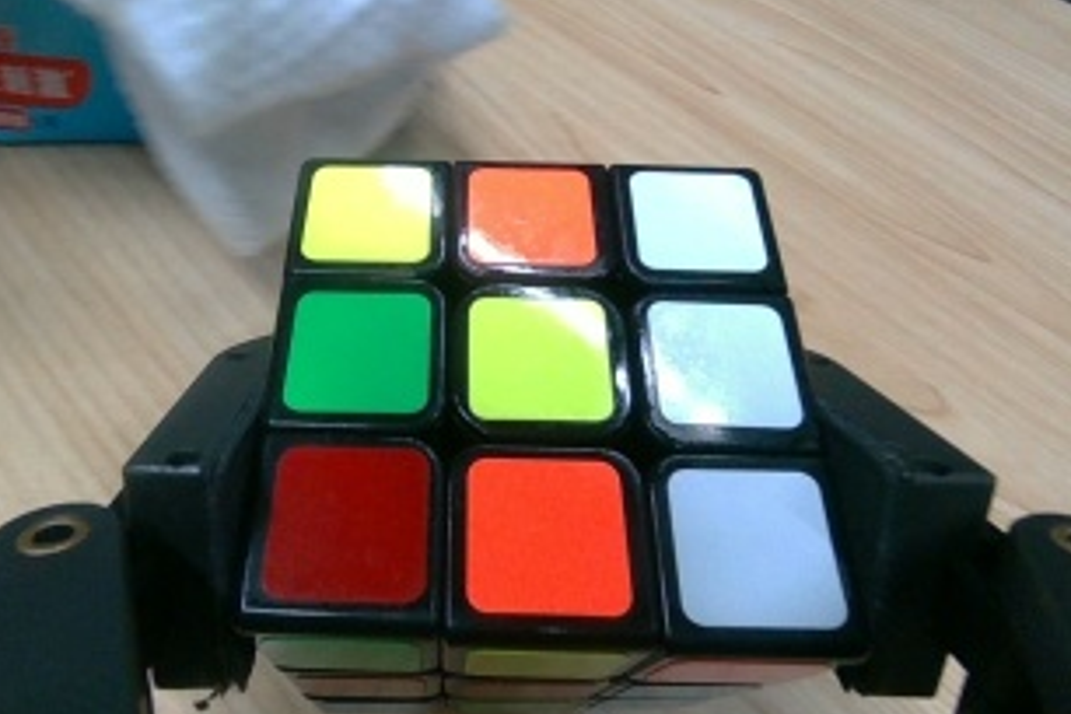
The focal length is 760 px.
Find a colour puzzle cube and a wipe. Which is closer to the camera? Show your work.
Colour puzzle cube: pixel (547, 537), depth: about 6.2 cm
Wipe: pixel (278, 33), depth: about 14.7 cm
Compare the depths: 6.2 < 14.7
Closer to the camera: colour puzzle cube
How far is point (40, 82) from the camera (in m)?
0.194
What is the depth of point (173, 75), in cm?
14.6
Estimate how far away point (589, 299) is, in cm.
7.3
